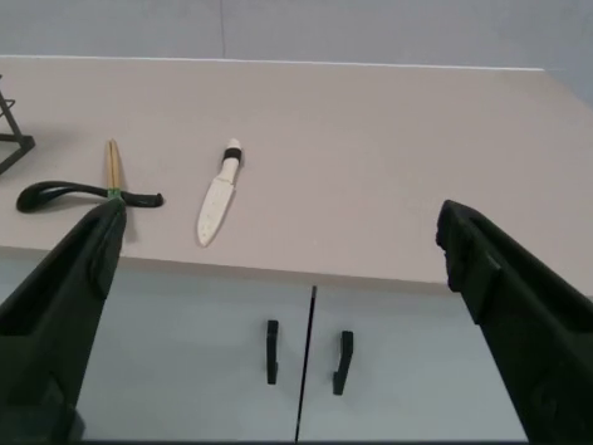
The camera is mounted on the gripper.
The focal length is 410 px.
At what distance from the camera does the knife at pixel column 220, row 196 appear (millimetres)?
It's about 459 mm away.

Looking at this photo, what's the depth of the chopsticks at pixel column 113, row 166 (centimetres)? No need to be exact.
I'd say 49 cm.

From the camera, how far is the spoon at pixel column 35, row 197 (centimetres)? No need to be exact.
Looks like 42 cm.

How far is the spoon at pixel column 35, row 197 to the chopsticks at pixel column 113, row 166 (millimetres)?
Around 100 mm, point to point.

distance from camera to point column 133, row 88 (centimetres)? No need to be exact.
Somewhere near 73 cm.

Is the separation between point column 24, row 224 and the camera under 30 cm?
nope

